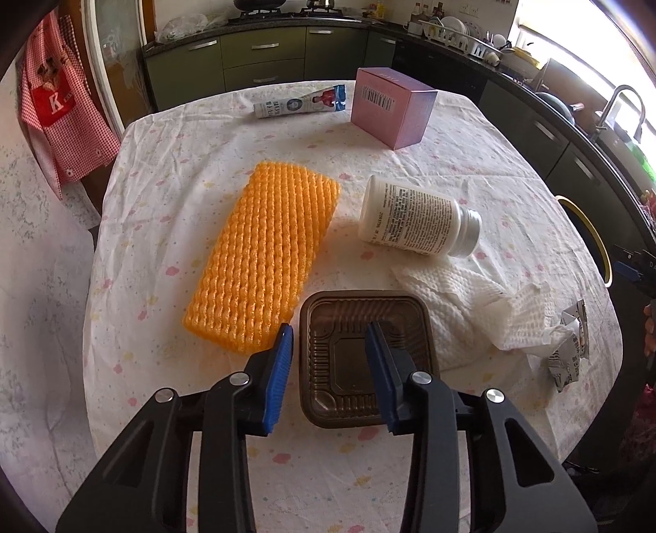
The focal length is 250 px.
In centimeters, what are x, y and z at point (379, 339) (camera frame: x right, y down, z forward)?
(2.2, 2.8, 9.9)

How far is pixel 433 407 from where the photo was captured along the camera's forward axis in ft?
0.197

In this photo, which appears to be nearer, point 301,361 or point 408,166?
point 301,361

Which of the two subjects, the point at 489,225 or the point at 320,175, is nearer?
the point at 320,175

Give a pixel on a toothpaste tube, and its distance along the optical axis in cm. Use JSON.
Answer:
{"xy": [299, 105], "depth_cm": 26.6}

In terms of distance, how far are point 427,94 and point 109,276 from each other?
34.4 centimetres

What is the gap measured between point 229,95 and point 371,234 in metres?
0.292

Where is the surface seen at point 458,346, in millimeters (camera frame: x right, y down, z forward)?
(85, 49, 140)

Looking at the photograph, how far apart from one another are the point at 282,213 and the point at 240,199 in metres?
0.036

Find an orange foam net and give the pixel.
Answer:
(267, 254)

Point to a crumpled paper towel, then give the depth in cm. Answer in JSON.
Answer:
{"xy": [472, 299], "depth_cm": 15.1}

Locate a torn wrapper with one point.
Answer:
(570, 353)

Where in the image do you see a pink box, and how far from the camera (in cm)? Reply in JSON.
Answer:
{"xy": [392, 107], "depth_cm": 21.7}

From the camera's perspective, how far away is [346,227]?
18.9cm

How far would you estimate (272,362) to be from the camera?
86 millimetres

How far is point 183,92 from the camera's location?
3.086ft

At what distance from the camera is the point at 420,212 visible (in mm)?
147

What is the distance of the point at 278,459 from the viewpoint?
10.8 centimetres

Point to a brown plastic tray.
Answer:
(363, 357)

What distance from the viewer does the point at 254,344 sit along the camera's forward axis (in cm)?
11.5

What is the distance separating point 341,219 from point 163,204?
0.161 metres

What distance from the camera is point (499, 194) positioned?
0.238m

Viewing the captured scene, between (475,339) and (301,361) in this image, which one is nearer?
(301,361)
